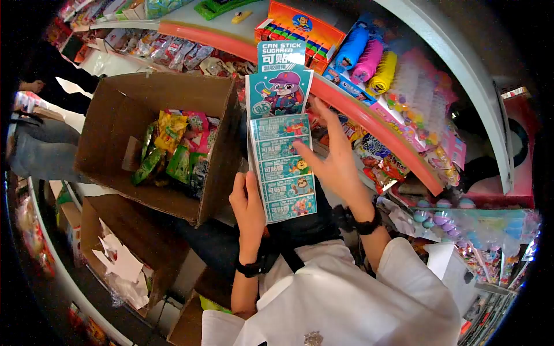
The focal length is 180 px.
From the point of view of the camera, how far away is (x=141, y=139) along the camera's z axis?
2.217 feet

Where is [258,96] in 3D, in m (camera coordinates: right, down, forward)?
(-0.028, -0.121, 0.260)

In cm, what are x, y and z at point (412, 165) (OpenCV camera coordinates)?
(42.2, -2.5, 43.0)

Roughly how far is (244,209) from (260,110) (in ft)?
0.56

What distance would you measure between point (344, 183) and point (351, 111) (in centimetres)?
26.0

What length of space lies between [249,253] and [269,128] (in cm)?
23.0

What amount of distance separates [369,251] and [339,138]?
252 mm

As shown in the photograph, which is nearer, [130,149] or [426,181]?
[426,181]

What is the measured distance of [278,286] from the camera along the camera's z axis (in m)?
0.31

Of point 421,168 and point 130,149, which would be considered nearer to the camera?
point 421,168

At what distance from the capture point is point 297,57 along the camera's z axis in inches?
8.57

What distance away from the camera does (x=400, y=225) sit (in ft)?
2.87

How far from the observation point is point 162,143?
2.204 ft

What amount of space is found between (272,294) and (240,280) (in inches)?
2.81

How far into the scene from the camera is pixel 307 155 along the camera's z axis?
25.9 centimetres

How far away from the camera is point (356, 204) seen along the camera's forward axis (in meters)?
0.27

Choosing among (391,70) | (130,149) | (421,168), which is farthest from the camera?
(130,149)

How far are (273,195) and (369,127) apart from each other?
12.53 inches

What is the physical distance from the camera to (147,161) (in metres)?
0.66

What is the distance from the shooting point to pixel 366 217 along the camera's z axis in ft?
0.89

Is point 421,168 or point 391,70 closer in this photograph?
point 391,70

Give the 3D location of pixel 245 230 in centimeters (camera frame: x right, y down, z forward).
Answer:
(-5.5, 10.1, 29.8)

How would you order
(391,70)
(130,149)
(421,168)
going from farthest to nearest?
(130,149), (421,168), (391,70)
